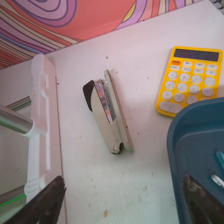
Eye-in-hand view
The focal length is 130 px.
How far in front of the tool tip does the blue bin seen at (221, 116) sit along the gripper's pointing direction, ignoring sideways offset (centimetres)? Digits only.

8.3

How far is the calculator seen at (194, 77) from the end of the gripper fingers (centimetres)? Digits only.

20.5

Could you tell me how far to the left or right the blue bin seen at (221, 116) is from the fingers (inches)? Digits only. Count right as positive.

5.0

